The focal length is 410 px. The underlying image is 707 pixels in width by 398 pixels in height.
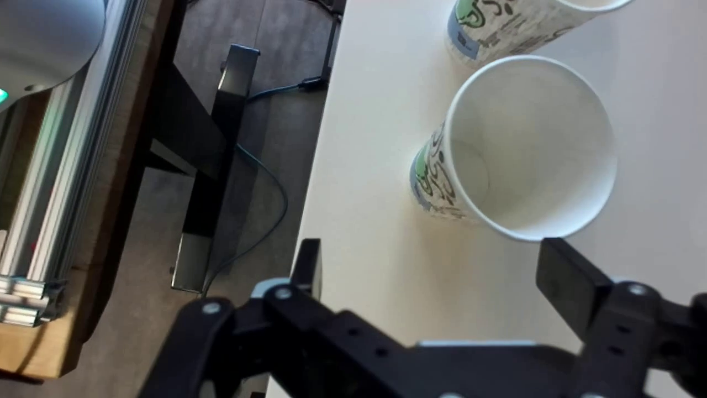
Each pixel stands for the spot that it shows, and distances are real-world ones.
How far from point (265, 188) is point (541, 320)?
943 mm

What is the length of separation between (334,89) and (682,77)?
293 millimetres

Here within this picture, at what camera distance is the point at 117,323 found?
1063 millimetres

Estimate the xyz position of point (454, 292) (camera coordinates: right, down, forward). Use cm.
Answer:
(7.2, 6.6, 29.7)

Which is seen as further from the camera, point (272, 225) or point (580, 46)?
point (272, 225)

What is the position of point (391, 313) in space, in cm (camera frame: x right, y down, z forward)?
(2.6, 8.0, 28.9)

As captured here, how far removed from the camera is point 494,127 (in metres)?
0.261

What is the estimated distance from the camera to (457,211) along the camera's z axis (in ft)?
0.733

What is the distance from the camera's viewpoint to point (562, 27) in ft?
0.735

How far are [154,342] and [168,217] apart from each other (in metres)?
0.333

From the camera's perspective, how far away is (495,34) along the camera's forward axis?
25.6cm

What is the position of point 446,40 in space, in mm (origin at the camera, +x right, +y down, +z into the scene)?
(69, -124, 311)

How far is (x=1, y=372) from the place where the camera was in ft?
1.209

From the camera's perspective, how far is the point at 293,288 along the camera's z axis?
115 mm

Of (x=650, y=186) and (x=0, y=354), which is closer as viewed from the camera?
(x=650, y=186)

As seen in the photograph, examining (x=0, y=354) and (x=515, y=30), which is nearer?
(x=515, y=30)

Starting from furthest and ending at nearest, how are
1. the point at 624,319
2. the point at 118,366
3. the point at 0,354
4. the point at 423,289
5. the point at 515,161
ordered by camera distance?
the point at 118,366, the point at 0,354, the point at 423,289, the point at 515,161, the point at 624,319

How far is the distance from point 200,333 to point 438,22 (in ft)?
0.959

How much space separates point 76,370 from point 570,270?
1270 mm

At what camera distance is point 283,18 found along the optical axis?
3.931 feet

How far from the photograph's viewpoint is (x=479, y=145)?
29.4 centimetres

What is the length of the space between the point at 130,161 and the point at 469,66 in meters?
0.345

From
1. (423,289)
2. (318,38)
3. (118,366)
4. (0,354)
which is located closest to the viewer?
(423,289)
